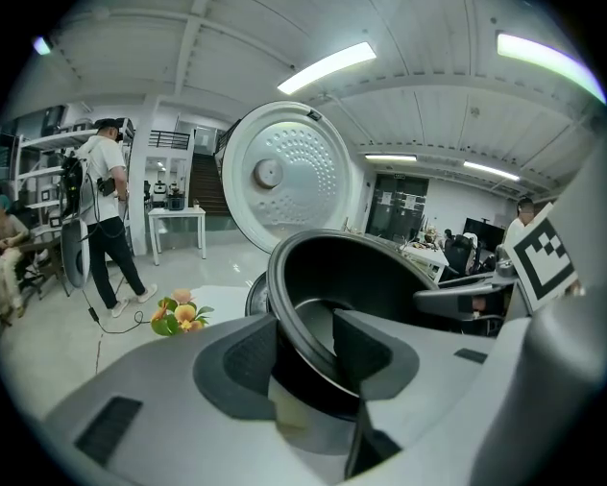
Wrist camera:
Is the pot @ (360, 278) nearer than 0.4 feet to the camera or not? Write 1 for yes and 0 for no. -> 0
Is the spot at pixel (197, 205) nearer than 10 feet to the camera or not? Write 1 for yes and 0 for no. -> 1
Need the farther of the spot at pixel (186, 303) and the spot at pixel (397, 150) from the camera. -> spot at pixel (397, 150)
